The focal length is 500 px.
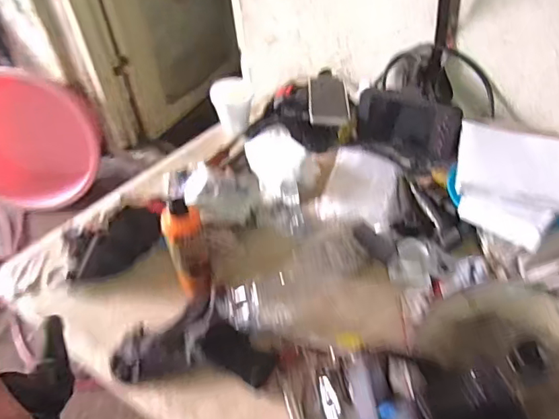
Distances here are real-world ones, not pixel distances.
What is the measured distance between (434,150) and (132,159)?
159.1 centimetres

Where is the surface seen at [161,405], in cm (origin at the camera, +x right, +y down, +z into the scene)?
(-14.6, 25.5, 69.9)

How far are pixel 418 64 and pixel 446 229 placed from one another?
337 mm

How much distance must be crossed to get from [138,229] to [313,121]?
1.283 feet

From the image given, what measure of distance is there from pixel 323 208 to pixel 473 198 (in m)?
0.273

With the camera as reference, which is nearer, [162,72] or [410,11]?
[410,11]

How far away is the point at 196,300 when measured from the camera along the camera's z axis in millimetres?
801

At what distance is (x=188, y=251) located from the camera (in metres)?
0.747

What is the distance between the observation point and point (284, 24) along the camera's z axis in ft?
3.966

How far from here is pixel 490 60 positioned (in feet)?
2.959

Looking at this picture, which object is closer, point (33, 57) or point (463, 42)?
point (463, 42)

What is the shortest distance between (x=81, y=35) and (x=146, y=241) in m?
1.317

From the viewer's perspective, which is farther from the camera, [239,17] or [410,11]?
[239,17]

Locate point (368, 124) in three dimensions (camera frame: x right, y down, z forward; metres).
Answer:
(0.188, -0.177, 1.022)

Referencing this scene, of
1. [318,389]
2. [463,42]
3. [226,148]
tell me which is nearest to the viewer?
[318,389]

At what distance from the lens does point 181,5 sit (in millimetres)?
2171

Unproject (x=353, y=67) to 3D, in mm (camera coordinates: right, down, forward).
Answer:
(176, -330, 1156)

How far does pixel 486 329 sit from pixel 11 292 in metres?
0.720

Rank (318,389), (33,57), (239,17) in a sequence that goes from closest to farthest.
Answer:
(318,389) < (239,17) < (33,57)

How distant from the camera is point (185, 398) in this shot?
2.301 ft

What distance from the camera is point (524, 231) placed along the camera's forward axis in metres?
0.702

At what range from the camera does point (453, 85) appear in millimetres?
982

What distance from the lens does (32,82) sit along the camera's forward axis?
192.9 cm
